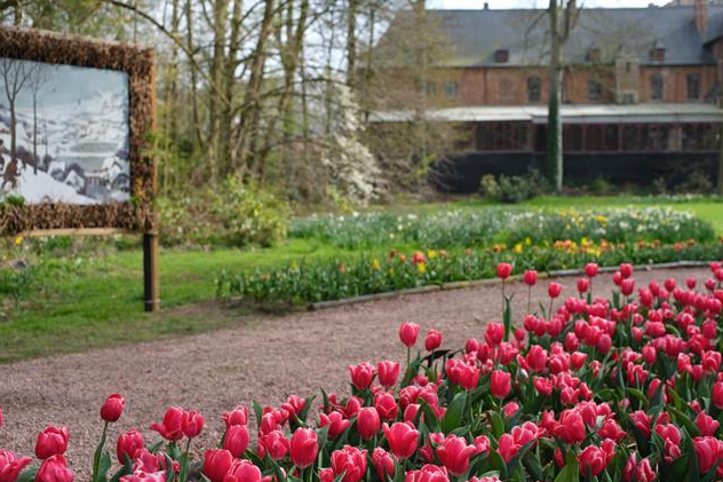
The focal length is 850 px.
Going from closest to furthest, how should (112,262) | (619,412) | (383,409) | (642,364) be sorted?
1. (383,409)
2. (619,412)
3. (642,364)
4. (112,262)

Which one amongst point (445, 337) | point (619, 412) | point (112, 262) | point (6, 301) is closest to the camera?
point (619, 412)

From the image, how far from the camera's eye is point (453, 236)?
13.8 meters

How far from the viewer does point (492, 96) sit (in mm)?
43570

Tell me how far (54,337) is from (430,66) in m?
21.1

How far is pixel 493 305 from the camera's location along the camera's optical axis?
8.22m

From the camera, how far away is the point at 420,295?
8989 mm

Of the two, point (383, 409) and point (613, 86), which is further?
point (613, 86)

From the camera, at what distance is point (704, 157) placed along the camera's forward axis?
36.4m

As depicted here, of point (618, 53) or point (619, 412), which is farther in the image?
point (618, 53)

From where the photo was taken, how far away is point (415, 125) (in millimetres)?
18887

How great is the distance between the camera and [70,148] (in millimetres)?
7847

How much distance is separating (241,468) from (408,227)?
1296 centimetres

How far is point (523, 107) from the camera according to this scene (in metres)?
42.3

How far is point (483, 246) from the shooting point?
1332 cm

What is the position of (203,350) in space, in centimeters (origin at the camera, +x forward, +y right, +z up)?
(637, -118, -82)

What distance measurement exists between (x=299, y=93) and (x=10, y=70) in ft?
28.6

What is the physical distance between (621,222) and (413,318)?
706cm

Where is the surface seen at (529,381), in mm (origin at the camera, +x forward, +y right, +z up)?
(3549, 706, -592)

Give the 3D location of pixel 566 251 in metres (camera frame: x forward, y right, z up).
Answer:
(10.87, 2.66, -0.13)

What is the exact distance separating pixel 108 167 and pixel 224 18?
26.5 ft

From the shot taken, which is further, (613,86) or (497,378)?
(613,86)

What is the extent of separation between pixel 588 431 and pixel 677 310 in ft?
9.93
